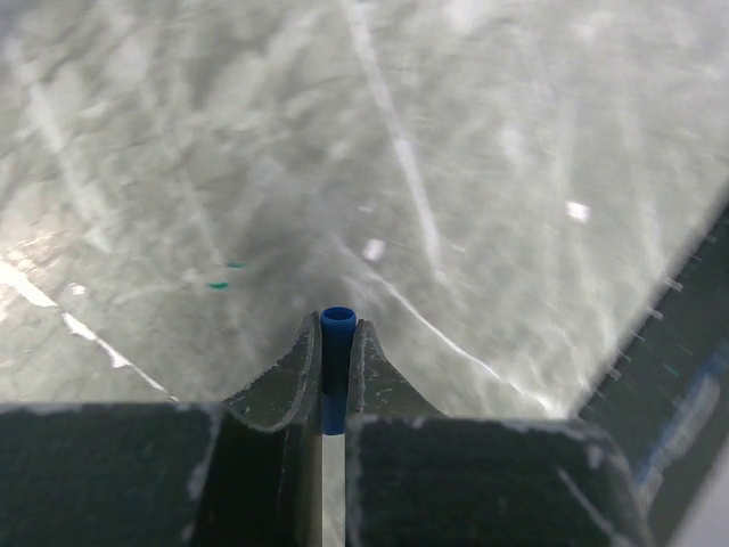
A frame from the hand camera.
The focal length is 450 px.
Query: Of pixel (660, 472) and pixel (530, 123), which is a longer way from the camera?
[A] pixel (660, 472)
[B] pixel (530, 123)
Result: A
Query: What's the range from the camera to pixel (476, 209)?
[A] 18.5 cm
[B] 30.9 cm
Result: A
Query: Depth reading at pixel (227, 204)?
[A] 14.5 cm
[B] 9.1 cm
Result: A
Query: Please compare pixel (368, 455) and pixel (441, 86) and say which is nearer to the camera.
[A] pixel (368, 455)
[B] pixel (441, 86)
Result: A
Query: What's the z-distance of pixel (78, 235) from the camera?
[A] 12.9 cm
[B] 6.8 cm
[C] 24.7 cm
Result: A
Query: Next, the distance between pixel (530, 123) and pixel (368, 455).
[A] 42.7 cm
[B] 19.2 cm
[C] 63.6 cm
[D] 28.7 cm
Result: B
